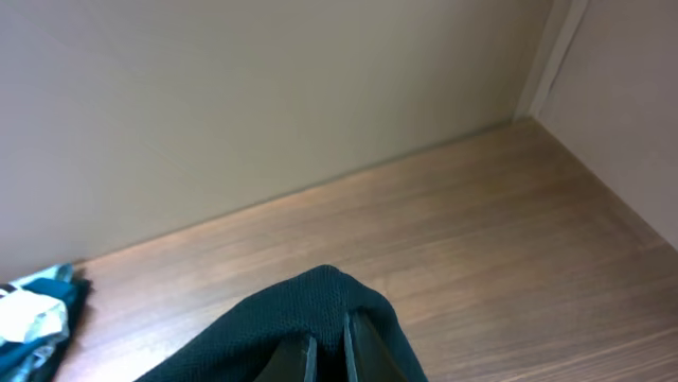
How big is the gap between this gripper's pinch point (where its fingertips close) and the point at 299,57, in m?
0.577

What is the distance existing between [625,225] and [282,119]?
679mm

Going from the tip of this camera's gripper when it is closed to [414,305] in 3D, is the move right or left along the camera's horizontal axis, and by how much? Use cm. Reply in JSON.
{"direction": "right", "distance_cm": 14.3}

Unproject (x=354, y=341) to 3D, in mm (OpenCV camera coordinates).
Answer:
(4, 30, 68)

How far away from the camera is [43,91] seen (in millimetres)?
544

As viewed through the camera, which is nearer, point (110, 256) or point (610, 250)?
point (610, 250)

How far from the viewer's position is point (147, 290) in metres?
0.769

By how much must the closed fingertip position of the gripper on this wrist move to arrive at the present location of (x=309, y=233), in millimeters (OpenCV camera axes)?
(-58, 64, 678)

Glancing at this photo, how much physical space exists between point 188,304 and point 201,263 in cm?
9.5

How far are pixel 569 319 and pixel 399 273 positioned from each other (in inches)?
11.13

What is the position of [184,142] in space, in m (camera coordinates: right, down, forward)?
(-0.299, -0.093, 0.679)

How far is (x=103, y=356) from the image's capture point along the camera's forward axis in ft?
2.255

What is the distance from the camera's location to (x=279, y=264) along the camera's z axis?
73.8cm

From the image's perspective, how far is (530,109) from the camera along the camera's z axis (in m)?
0.837

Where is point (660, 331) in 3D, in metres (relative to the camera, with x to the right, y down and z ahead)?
(0.490, 0.214, 0.515)

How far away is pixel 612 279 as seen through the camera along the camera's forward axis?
1.887 ft

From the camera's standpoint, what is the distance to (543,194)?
0.708 metres

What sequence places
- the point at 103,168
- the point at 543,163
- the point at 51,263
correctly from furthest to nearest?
the point at 51,263, the point at 543,163, the point at 103,168

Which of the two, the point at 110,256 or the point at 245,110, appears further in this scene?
the point at 110,256

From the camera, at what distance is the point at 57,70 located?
20.61 inches

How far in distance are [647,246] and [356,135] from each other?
1.885ft

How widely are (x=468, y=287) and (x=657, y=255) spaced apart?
321 millimetres

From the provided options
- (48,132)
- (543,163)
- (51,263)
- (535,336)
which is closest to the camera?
(535,336)

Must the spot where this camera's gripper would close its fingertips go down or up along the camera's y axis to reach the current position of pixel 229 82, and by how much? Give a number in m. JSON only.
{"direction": "up", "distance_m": 0.225}

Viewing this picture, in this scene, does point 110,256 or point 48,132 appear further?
point 110,256

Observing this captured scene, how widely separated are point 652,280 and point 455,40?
20.89 inches

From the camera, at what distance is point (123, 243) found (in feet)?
2.804
